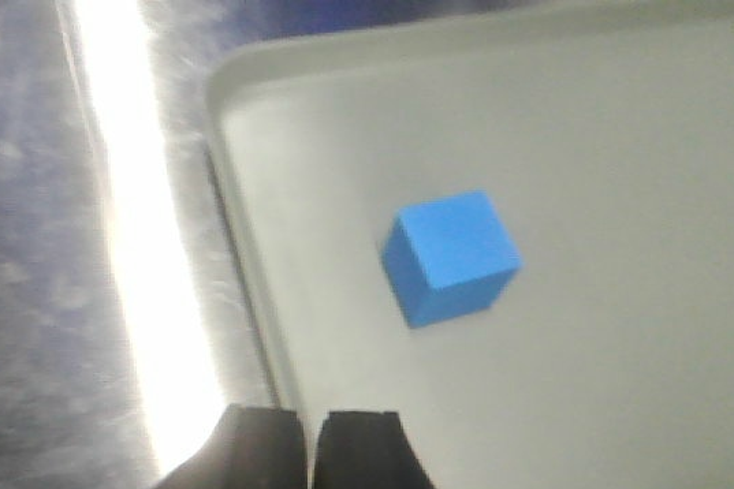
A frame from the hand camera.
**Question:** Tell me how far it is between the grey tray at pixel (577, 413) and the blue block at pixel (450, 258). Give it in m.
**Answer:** Close to 0.081 m.

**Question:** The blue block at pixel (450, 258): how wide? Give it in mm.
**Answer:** 47 mm

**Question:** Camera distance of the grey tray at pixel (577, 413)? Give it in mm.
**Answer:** I'd estimate 258 mm.

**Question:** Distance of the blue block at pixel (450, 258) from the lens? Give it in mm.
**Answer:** Roughly 238 mm.

